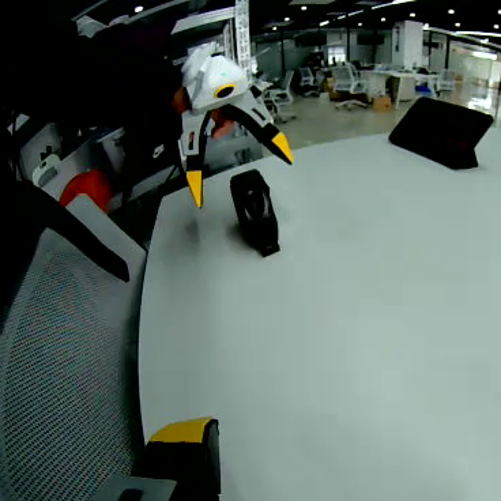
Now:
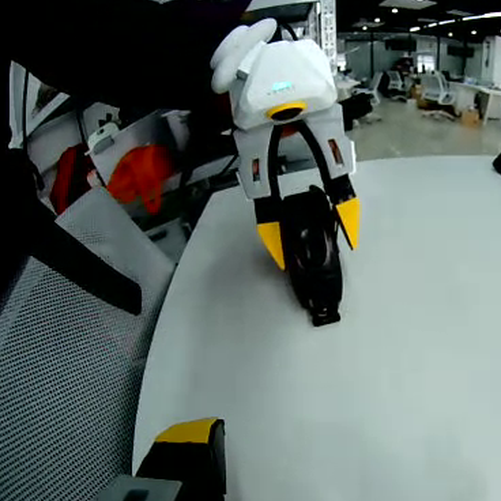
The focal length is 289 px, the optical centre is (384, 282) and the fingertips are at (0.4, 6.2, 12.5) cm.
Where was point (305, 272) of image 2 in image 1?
[252, 221]
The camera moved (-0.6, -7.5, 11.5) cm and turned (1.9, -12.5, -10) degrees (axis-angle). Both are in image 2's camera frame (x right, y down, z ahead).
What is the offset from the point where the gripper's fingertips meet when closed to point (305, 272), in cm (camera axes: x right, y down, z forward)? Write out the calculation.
In image 1: (252, 221)
Lens distortion: too large to triangulate
Depth by eye: about 23.3 cm
Right of the camera = (x - centre x) * depth / focal length = (305 - 384) * 23.3 / 289 = -6.4 cm
Down from the camera = (y - centre y) * depth / focal length = (272 - 282) * 23.3 / 289 = -0.8 cm
From the fingertips = (right, down, depth) - fingertips = (-6.4, -0.8, 23.3) - (0.4, 6.2, 12.5) = (-6.8, -7.0, 10.8) cm
Between the fingers? no
